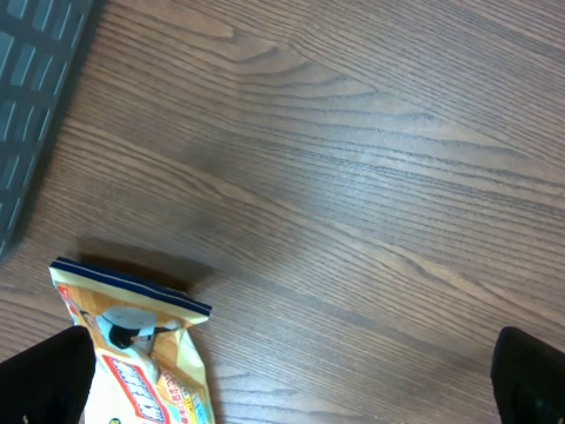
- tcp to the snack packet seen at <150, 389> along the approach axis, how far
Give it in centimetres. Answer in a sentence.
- The approach-axis offset between the TCP and the snack packet seen at <150, 389> is 14.4 centimetres.
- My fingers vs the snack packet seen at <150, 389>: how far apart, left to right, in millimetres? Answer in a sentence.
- The side-to-side move that centers the gripper on the snack packet seen at <150, 389> is 110 millimetres left.
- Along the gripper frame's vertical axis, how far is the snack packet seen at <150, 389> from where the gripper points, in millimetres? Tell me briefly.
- The gripper should go 193 millimetres down.
